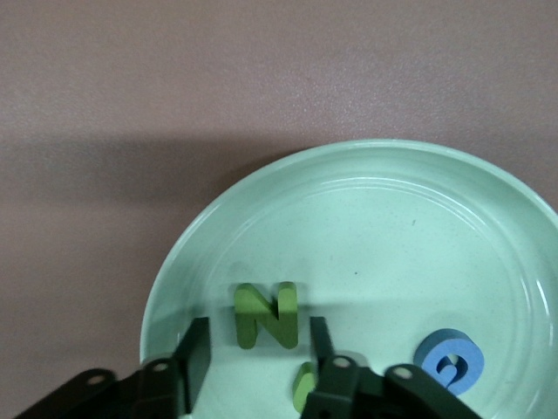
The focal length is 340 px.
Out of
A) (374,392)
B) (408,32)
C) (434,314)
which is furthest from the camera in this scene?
(434,314)

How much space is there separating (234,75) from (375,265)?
0.108 m

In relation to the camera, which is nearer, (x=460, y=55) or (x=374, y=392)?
(x=374, y=392)

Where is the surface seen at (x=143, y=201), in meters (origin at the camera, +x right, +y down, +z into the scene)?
(-0.064, -0.005, 0.157)

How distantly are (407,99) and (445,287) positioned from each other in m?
0.091

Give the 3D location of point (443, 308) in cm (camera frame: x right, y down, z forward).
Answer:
(8.0, 4.8, 16.4)

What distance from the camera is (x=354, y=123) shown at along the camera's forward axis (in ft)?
0.493

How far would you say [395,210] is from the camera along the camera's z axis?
0.505 feet

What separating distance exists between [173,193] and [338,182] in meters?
0.076

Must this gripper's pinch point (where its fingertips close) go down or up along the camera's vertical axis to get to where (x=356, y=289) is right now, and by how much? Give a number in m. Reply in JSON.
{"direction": "up", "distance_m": 0.022}

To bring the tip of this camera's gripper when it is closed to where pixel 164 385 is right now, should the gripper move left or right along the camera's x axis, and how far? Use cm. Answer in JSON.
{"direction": "left", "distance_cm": 2.5}

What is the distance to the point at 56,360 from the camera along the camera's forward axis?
0.568 ft

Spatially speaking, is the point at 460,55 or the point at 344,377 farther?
the point at 460,55

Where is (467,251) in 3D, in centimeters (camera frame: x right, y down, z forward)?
(8.8, 1.9, 15.7)

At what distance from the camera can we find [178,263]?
0.456 ft

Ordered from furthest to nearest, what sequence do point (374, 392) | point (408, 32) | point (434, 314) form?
point (434, 314) > point (408, 32) > point (374, 392)

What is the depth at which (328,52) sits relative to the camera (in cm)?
14.4

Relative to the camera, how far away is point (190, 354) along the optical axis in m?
0.126

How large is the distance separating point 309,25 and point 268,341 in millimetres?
147

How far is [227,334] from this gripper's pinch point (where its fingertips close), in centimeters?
1.6

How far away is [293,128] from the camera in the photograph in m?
0.151

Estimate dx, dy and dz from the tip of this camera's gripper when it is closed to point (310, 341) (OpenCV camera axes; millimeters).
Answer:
(24, 0, -11)

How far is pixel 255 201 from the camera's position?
0.143m

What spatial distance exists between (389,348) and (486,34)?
15.1cm

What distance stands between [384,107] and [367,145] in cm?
3.3

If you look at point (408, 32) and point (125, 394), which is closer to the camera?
point (125, 394)

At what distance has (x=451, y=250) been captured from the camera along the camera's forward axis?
0.517 feet
